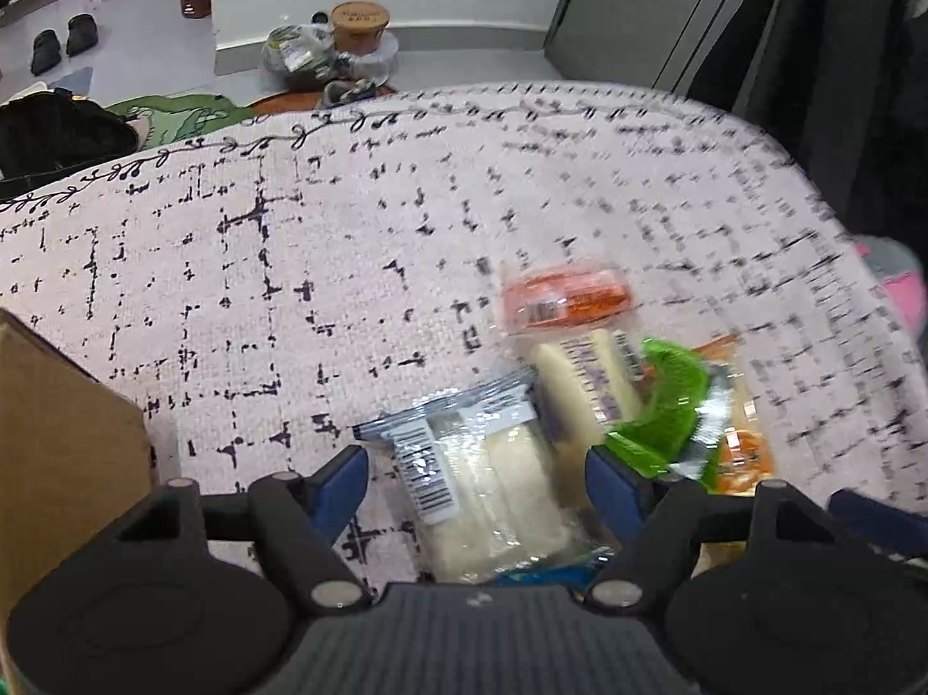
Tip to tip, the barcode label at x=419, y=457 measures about three centimetres.
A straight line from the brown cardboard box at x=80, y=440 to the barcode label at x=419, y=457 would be eleven centimetres long.
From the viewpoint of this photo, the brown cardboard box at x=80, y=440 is ten centimetres away.
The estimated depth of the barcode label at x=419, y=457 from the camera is fifteen centimetres.
